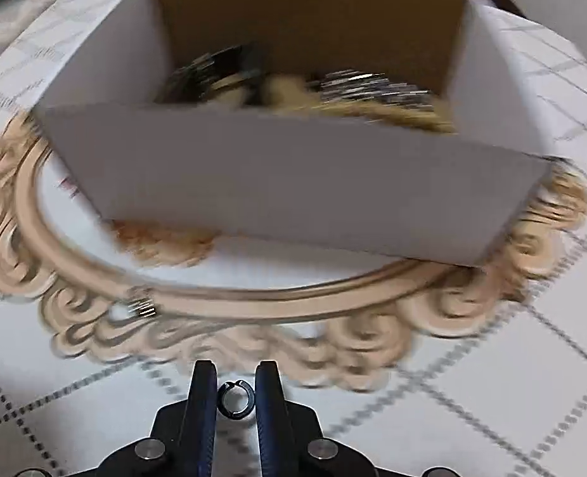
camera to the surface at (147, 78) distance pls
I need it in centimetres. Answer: 18.5 centimetres
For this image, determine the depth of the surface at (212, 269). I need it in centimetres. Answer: 15.2 centimetres
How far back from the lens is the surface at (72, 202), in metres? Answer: 0.169 metres
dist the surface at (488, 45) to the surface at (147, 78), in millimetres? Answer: 169 millimetres
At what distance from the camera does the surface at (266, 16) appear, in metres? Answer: 0.182 metres
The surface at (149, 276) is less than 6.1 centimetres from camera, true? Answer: no
